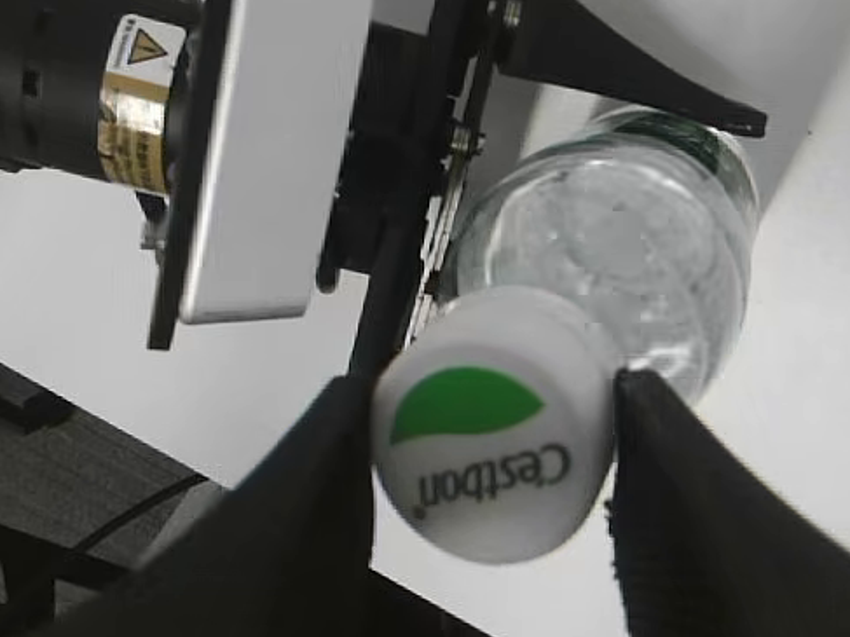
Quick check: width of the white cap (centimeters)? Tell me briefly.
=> About 3.1 cm across.
